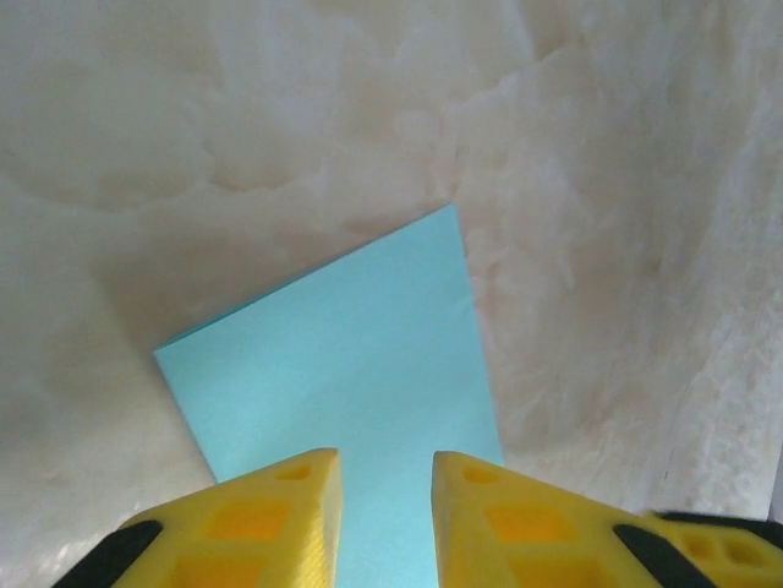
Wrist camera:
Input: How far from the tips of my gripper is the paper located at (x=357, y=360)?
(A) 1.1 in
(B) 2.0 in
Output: B
